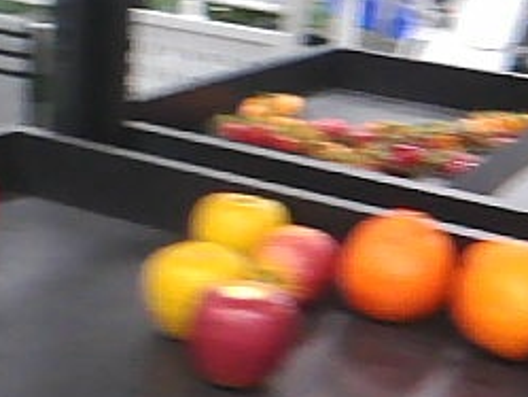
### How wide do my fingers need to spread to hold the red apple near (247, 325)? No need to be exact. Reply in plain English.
Approximately 3 inches.

